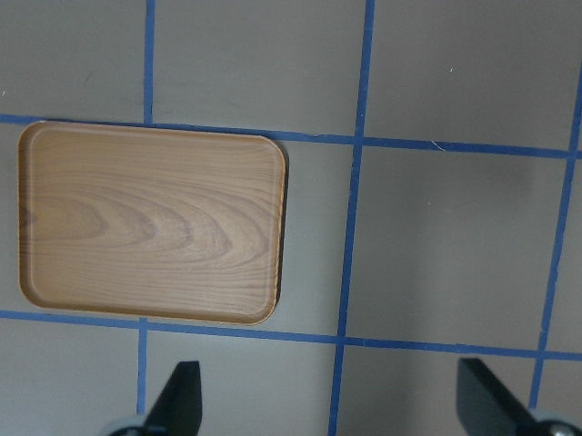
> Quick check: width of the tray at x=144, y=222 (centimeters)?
31.3 centimeters.
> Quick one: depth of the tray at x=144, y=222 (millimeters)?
503 millimeters.
